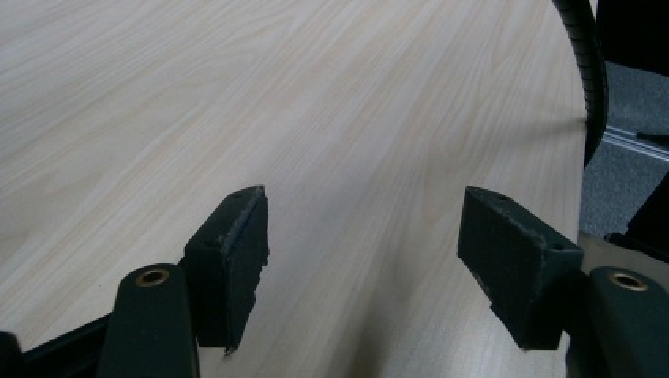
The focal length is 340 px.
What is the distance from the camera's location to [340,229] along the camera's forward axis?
169mm

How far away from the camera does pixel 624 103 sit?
4.025 feet

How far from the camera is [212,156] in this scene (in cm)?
19.6

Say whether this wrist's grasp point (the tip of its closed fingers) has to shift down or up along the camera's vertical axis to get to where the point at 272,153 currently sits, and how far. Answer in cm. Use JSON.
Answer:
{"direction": "up", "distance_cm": 2.8}

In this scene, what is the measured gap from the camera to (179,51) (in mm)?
258

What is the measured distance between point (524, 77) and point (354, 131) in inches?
5.51

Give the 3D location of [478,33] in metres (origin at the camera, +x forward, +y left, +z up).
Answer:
(0.284, -0.120, 0.130)

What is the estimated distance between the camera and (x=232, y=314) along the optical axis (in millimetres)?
71

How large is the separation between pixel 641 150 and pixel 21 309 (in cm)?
146.4

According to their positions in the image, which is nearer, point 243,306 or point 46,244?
point 243,306

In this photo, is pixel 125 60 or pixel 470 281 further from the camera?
pixel 125 60

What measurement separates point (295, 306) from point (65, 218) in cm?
12.4

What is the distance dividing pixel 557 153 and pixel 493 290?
0.518 ft

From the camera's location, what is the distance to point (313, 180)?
0.614 ft

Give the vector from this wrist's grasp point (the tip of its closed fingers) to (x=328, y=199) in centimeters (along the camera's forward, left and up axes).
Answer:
(6.6, 1.3, 0.2)

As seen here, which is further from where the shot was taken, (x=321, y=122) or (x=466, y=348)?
(x=321, y=122)

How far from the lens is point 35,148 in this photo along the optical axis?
0.196m

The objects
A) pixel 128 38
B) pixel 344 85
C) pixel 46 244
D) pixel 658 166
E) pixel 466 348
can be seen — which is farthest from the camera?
pixel 658 166

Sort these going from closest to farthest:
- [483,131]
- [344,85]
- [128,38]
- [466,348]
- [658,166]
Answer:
[466,348] → [483,131] → [344,85] → [128,38] → [658,166]

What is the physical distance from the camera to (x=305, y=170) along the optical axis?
0.627 ft

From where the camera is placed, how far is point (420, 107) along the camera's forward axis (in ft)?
0.741

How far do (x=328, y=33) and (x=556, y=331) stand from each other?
0.865 feet

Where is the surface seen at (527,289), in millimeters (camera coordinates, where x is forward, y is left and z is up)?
(73, -41, -21)

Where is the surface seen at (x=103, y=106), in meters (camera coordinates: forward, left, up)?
(0.218, 0.149, 0.053)

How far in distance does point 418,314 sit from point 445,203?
6.1 cm

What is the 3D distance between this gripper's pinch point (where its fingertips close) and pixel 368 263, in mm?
53

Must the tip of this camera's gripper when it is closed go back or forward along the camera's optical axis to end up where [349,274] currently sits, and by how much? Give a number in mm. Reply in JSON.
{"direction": "forward", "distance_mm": 42}
